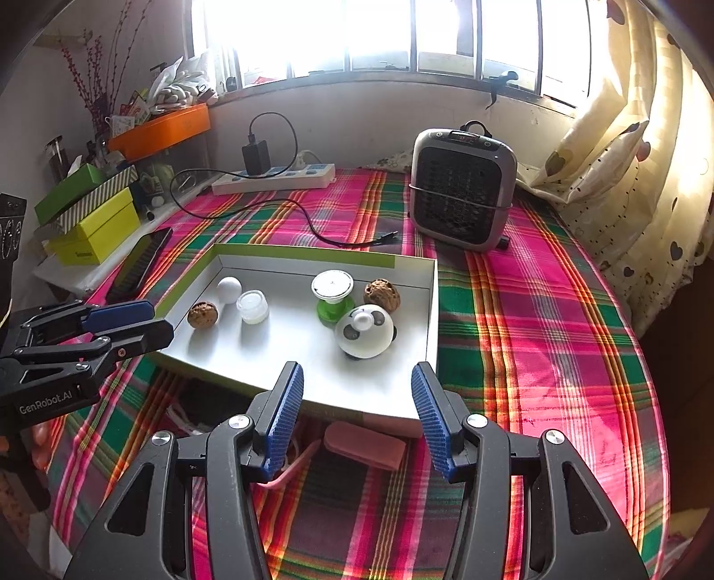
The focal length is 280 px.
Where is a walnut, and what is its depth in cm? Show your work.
Position in the image: (380, 292)
Opposite edges: (366, 287), (400, 302)
Span in pixels = sqrt((400 - 366)**2 + (302 - 287)**2) = 37 px
True span ~ 3.1 cm
Depth = focal length * true span / span in pixels = 280 * 3.1 / 37 = 23.5 cm
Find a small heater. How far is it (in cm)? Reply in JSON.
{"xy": [462, 186], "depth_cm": 25.4}
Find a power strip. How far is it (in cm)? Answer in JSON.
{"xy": [316, 176], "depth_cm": 44.4}
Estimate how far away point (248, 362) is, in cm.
20.6
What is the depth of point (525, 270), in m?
0.277
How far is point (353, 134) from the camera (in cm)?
52.2
